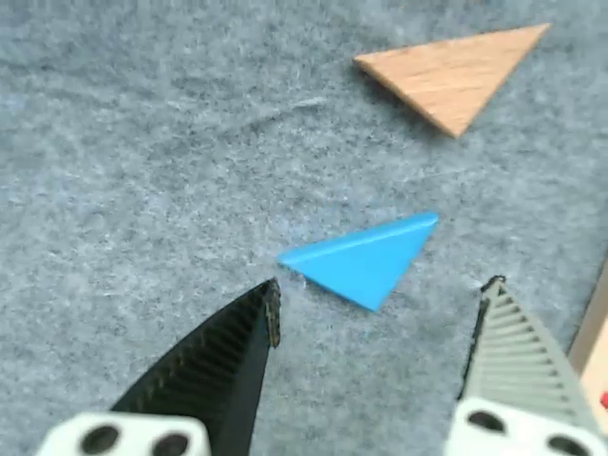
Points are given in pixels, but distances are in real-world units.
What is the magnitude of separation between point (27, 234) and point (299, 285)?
87 millimetres

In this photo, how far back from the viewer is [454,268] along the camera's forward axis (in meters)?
0.134

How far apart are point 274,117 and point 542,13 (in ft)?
0.248

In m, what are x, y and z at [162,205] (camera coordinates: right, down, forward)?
(-0.043, -0.007, 0.131)

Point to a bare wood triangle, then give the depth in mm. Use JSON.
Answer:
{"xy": [450, 73], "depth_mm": 109}

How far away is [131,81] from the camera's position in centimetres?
12.0

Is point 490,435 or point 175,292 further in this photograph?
point 175,292

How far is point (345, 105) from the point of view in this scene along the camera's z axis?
121 mm

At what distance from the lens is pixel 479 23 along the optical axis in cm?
11.3

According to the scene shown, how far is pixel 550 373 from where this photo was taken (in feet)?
0.276

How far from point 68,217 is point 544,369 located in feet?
0.435

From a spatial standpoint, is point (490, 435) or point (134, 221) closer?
point (490, 435)

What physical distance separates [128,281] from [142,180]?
34 millimetres

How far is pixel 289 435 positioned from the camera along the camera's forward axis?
15.5 cm

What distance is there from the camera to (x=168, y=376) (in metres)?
0.088

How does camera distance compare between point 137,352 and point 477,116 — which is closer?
point 477,116

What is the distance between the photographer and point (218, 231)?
0.133 metres

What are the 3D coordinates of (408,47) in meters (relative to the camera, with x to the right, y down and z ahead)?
(0.028, -0.049, 0.115)

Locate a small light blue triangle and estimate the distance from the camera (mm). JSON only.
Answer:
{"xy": [363, 259], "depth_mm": 128}
